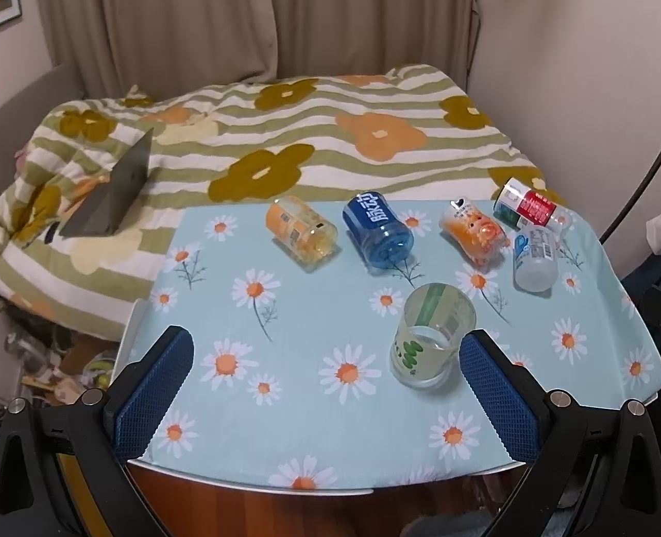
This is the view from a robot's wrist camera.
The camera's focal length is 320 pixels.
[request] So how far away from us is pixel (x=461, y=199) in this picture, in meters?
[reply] Looks like 0.399 m.
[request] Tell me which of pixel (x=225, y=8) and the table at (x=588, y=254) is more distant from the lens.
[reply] Pixel (x=225, y=8) lies farther out.
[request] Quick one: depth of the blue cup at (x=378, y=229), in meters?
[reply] The camera is 0.367 m from the blue cup at (x=378, y=229).
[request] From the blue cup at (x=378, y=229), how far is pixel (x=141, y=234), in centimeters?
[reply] Around 64.5 cm.
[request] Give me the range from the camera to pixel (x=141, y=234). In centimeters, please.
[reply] I'd say 71.4 cm.
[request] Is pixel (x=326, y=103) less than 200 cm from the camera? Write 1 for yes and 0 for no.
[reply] 1
